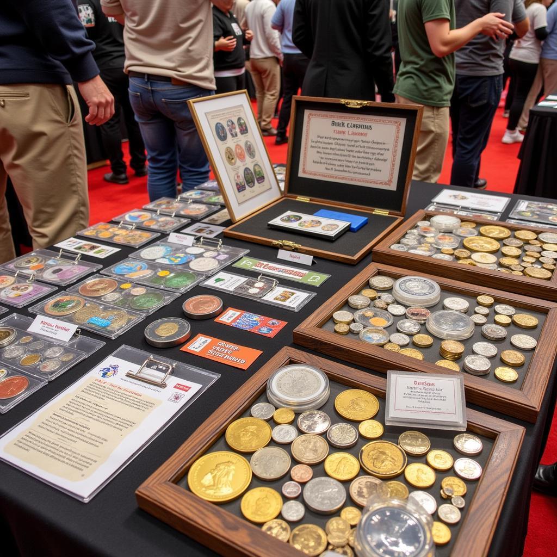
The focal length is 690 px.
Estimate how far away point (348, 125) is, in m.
1.117
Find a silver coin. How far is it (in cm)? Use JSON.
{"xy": [324, 495], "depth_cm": 62.5}
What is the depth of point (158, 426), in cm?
70.1
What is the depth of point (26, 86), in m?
1.119
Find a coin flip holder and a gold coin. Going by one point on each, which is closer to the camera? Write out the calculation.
Coin flip holder: at (89, 314), depth ≈ 88.8 cm
Gold coin: at (219, 476), depth ≈ 63.9 cm
Compare the depths: 63.9 < 88.8
Closer: gold coin
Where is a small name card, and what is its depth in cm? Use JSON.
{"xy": [425, 400], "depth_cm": 68.5}
